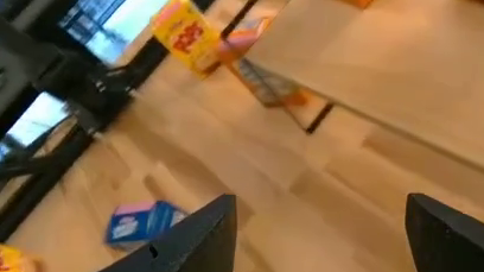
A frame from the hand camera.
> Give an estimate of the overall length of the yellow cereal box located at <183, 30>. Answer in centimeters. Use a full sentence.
The longest side of the yellow cereal box located at <183, 30> is approximately 12.3 cm.
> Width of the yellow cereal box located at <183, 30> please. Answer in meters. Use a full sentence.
From the image, the width of the yellow cereal box located at <183, 30> is estimated at 0.074 m.
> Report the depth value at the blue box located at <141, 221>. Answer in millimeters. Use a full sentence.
Relative to the camera, the blue box located at <141, 221> sits at a depth of 372 mm.
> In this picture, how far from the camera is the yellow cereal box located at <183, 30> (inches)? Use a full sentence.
Relative to the camera, the yellow cereal box located at <183, 30> sits at a depth of 24.1 in.
